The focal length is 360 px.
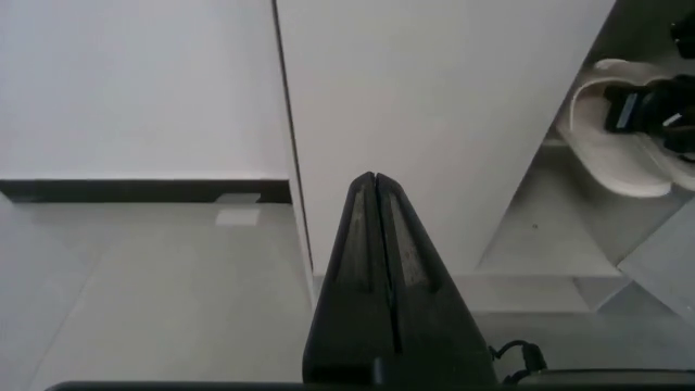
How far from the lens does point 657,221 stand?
1.292 ft

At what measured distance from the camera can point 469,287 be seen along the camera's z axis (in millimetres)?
535

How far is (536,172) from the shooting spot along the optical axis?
0.547 metres

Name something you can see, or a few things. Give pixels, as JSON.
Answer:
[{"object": "white slippers", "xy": [619, 163]}]

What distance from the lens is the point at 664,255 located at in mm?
389
